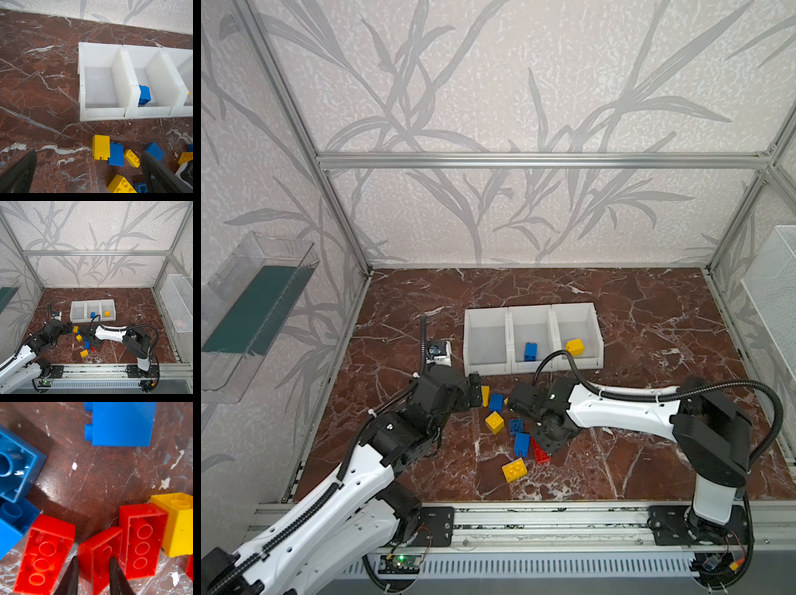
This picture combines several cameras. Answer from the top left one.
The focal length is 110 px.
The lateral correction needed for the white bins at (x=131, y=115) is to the right.
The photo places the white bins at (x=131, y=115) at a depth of 25.4 cm.
